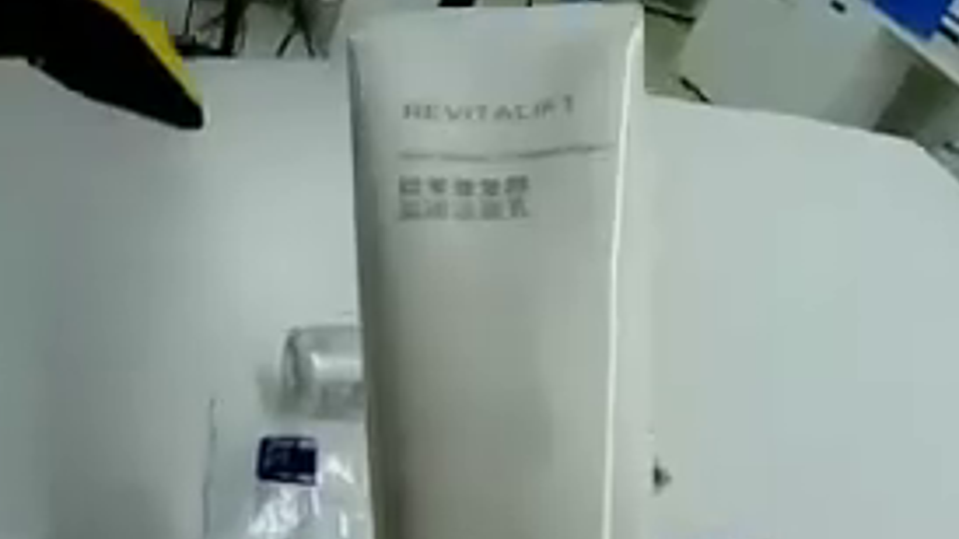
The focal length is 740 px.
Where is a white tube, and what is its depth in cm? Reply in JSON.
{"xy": [498, 117], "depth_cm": 10.2}
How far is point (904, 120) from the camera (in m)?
2.721
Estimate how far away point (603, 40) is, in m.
0.104
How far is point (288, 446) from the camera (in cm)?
25.9
